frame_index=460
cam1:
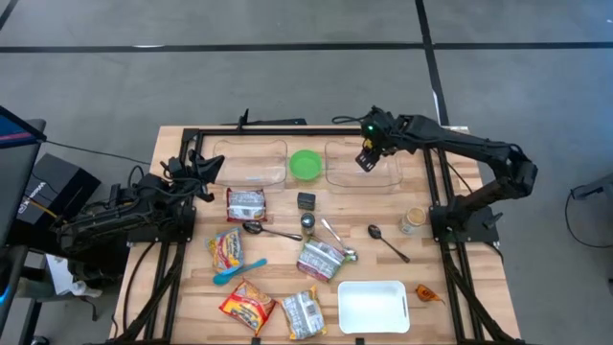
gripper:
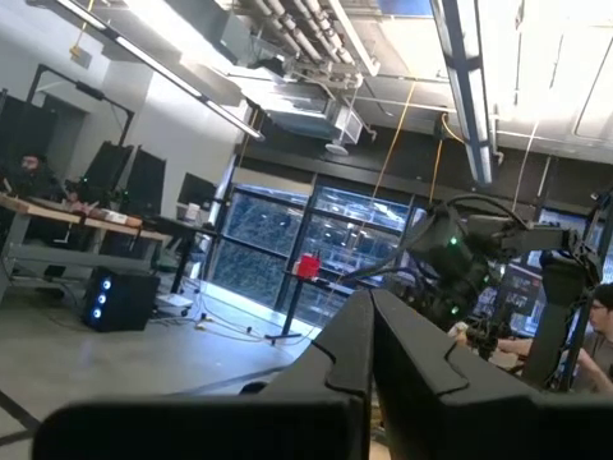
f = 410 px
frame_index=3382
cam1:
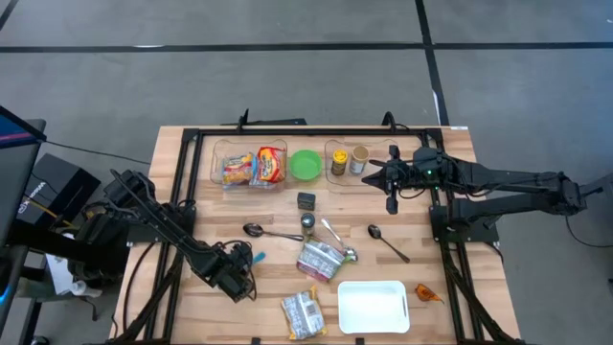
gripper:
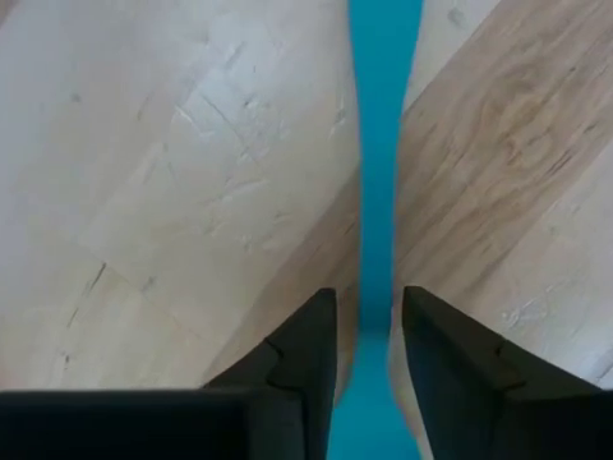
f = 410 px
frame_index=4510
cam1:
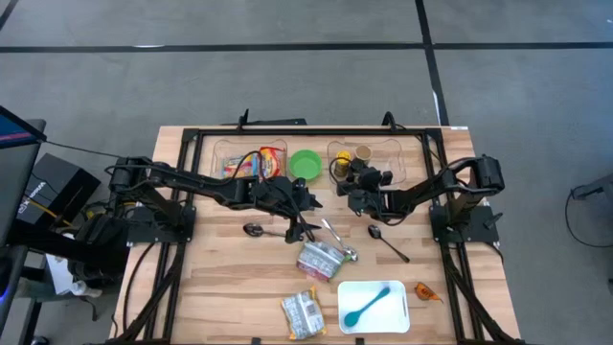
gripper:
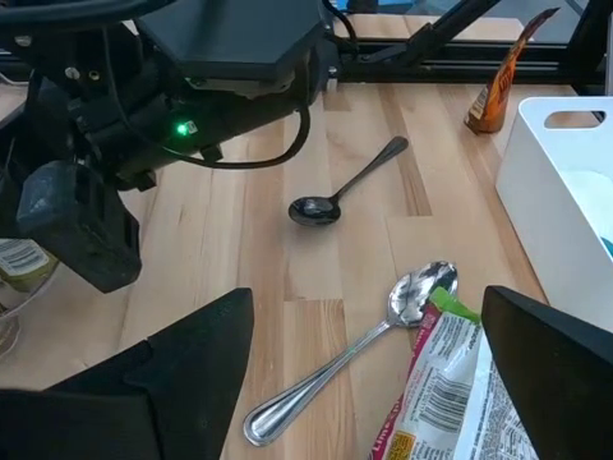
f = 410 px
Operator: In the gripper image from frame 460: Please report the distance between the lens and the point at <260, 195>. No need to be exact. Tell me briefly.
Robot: 5.6 metres, roughly.
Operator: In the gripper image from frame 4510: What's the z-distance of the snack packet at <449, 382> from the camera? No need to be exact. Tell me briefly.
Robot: About 0.2 metres from the camera.
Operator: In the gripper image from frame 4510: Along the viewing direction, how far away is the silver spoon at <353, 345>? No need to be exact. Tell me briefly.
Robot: Roughly 0.3 metres from the viewpoint.
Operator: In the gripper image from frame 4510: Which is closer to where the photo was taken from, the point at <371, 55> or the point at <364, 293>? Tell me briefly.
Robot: The point at <364, 293> is closer to the camera.
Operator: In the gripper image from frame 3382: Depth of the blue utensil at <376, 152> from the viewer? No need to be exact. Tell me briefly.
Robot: 0.1 metres.
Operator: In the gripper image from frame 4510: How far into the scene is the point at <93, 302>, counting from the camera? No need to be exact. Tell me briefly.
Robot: Close to 0.3 metres.
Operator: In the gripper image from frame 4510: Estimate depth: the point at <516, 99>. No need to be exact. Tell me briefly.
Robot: Maybe 0.5 metres.
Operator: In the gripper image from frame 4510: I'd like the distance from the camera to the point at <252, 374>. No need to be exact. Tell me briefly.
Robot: Estimated at 0.3 metres.
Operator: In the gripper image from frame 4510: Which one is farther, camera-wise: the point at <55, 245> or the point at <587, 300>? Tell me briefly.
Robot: It's the point at <587, 300>.
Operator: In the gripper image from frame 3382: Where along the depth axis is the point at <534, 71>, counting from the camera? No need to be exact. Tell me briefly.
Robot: Estimated at 0.1 metres.
